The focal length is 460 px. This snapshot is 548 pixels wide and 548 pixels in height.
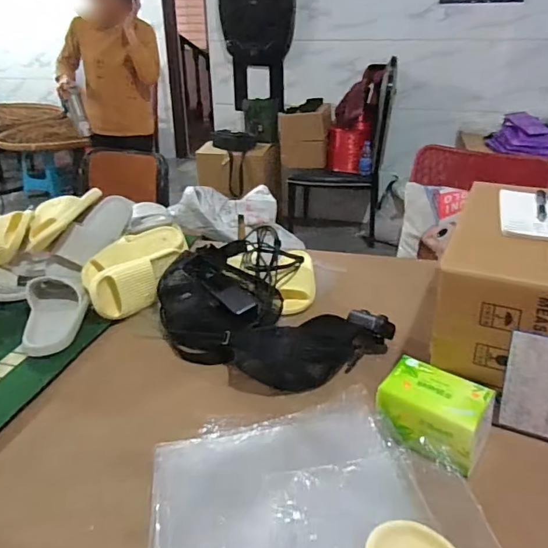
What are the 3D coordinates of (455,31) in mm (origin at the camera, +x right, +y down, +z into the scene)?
(909, -1218, 2120)

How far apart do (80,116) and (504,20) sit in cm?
202.4

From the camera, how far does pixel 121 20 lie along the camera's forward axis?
68.92 inches

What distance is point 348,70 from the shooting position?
2334 mm

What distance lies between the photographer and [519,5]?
1976mm

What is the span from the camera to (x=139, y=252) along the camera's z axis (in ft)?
3.27

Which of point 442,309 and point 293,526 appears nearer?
point 293,526

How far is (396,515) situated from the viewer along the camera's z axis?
0.55 m

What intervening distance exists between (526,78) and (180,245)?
2078mm

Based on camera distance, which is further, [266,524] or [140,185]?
[140,185]

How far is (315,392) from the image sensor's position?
2.447 ft

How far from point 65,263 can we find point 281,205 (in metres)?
1.71

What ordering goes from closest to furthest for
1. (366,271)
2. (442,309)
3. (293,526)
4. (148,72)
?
1. (293,526)
2. (442,309)
3. (366,271)
4. (148,72)

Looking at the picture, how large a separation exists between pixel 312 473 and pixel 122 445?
0.28m

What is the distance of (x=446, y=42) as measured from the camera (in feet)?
7.09

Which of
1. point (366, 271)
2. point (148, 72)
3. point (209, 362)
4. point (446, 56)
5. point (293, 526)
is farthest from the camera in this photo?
point (446, 56)

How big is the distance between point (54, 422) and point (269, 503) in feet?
1.18

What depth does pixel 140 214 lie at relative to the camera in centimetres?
116.0

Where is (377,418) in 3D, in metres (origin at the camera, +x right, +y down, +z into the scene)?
(0.145, 0.195, 0.659)

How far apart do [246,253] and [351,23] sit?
1.78m

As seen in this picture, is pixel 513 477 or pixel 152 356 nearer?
pixel 513 477

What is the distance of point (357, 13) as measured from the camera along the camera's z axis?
2164 mm

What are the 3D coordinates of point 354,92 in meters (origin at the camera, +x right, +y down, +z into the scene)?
(0.399, -0.907, 2.156)
